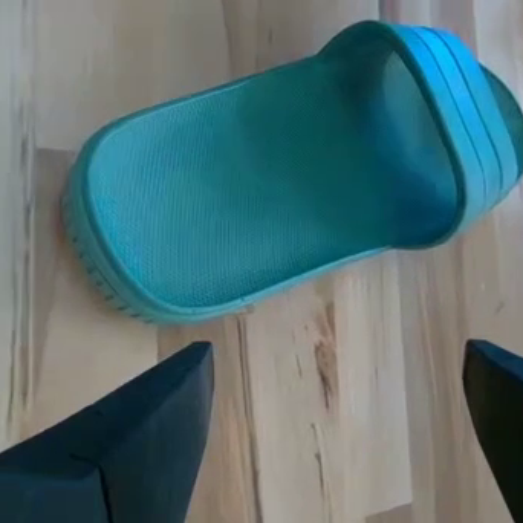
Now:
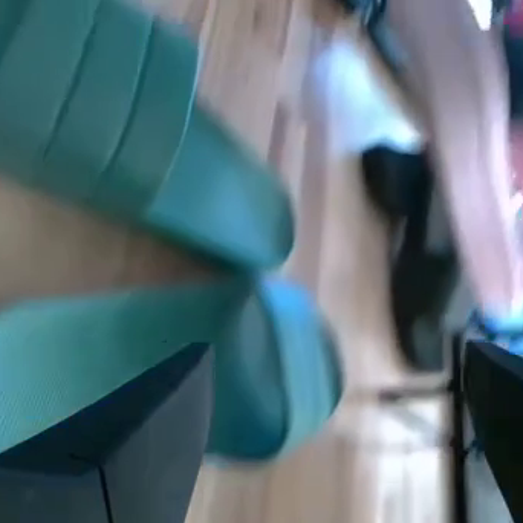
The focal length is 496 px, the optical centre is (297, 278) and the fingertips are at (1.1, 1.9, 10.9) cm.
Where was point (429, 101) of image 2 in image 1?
out of view
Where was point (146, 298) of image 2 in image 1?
[269, 87]
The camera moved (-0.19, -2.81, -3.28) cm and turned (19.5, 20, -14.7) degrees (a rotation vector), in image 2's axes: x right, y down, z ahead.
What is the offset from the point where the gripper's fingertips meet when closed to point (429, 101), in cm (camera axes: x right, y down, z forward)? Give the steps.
Match in image 1: out of view, so can't triangulate
Estimated depth ≈ 19.4 cm
Right of the camera = (x − centre x) × depth / focal length = (429 − 297) × 19.4 / 496 = 5.2 cm
Down from the camera = (y − centre y) × depth / focal length = (101 − 278) × 19.4 / 496 = -6.9 cm
Offset = (right, down, depth) − fingertips = (5.2, -6.9, 19.4) − (1.1, 1.9, 10.9) = (4.1, -8.8, 8.5) cm
Would the fingertips close on that exact spot? no
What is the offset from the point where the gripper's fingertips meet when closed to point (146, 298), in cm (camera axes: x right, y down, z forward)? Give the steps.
Match in image 1: (269, 87)
Lens distortion: small
With the camera's turn undone = (269, 87) rotated by (-19.5, -20, 14.7) degrees = (123, 235)
Disparity in y = 235 − 298 = -63 px
Pixels from centre = 235 − 278 = -43 px
Depth = (focal length × move down − pixels from centre × move ahead) / disparity = (496 × (-2.81) − (-43) × (-3.28)) / (-63) = (-1393.76 − 141.04) / (-63) = -1534.8 / (-63) = 24.4 cm
Right of the camera = (x − centre x) × depth / focal length = (146 − 297) × 24.4 / 496 = -7.4 cm
Down from the camera = (y − centre y) × depth / focal length = (298 − 278) × 24.4 / 496 = 1.0 cm
Offset = (right, down, depth) − fingertips = (-7.4, 1.0, 24.4) − (1.1, 1.9, 10.9) = (-8.5, -0.9, 13.5) cm
Would the fingertips close on that exact spot? no
